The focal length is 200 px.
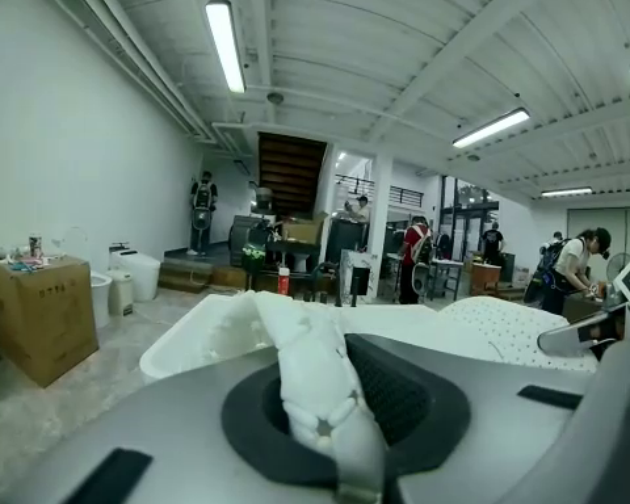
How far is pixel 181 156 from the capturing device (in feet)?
9.573

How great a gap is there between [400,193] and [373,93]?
3182mm

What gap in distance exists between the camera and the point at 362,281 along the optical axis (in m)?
2.801

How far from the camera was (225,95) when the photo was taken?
228.1 cm

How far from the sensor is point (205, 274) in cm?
279.7

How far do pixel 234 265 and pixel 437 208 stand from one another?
521.8 cm

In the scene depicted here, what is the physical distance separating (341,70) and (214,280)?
3.263 m

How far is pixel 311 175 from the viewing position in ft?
12.924

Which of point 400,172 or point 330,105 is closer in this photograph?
point 330,105

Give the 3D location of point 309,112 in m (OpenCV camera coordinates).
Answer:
(-0.126, -2.122, 2.637)

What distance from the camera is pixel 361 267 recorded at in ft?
9.100

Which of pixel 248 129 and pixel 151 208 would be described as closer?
pixel 151 208

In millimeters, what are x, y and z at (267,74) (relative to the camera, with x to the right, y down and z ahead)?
(-558, -1892, 1672)

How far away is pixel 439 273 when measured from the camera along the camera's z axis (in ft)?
11.456

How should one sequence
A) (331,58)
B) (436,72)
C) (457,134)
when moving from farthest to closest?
(457,134), (331,58), (436,72)

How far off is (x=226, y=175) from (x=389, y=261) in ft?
12.741

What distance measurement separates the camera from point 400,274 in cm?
290.2

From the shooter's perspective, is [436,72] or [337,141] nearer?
[436,72]

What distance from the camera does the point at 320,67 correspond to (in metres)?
1.699

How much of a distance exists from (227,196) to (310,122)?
2.428 m

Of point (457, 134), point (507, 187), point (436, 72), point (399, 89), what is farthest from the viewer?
point (507, 187)

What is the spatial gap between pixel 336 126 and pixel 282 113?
35.04 inches

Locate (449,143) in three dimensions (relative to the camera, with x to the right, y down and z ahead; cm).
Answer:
(228.2, -186.2, 268.6)
